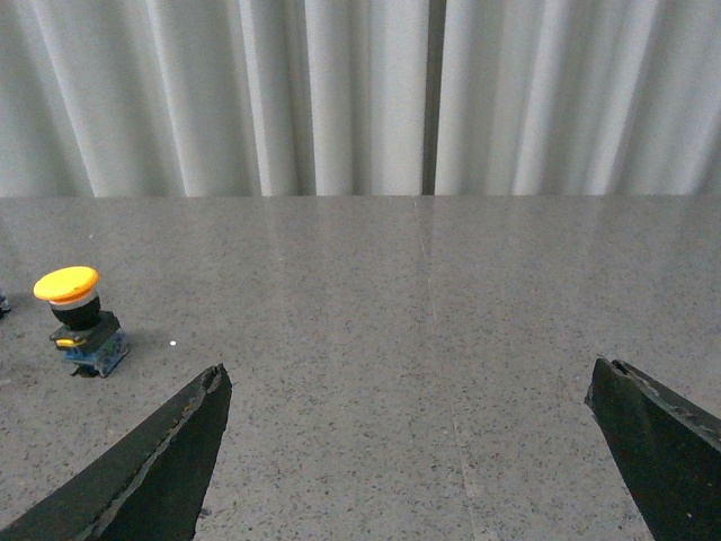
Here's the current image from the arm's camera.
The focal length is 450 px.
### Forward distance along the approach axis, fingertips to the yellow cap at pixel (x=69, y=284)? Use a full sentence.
Measured along the approach axis, the fingertips are short of the yellow cap at pixel (x=69, y=284) by 7.1 inches.

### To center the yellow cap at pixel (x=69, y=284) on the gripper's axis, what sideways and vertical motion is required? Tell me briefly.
You'd move 8.1 inches left and 3.4 inches down.

